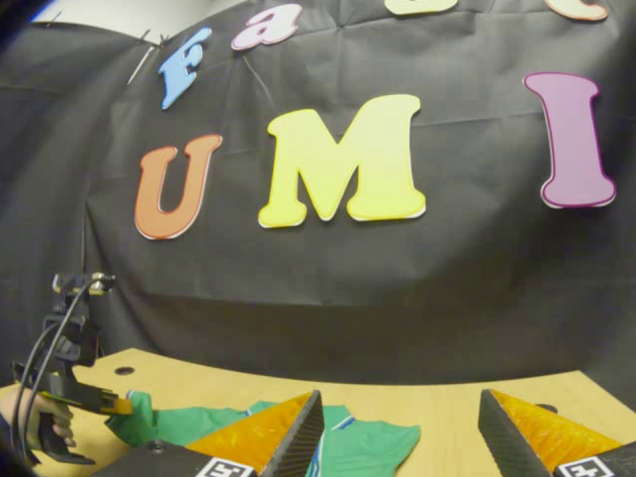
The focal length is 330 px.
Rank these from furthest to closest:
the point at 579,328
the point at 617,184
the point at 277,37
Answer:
1. the point at 277,37
2. the point at 579,328
3. the point at 617,184

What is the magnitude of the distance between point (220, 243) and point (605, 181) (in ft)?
2.618

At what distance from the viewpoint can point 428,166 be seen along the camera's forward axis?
0.555 m

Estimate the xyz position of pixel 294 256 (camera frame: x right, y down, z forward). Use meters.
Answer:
(-0.049, 0.041, 0.639)

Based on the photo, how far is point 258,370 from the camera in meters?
0.653

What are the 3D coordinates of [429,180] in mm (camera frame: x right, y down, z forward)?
(201, -124, 549)

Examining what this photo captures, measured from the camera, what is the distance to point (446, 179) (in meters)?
0.533

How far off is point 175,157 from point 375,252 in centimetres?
65.1

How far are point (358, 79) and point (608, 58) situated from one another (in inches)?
23.26

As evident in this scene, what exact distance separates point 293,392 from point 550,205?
0.620m

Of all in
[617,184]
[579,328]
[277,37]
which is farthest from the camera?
[277,37]

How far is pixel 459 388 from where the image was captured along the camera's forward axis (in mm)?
484

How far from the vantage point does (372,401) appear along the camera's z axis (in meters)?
0.489

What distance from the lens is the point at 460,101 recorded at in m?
0.541

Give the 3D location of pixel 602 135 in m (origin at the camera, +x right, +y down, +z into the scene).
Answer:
(0.493, -0.236, 0.370)

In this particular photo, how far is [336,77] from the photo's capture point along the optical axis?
0.686 m

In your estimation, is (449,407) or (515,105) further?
(515,105)

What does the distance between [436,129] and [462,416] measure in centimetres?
59.7

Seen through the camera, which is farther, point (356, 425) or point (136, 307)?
point (136, 307)

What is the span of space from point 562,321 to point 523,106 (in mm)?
480

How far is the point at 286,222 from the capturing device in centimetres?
66.0

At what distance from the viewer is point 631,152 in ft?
1.144

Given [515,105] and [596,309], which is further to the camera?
[515,105]
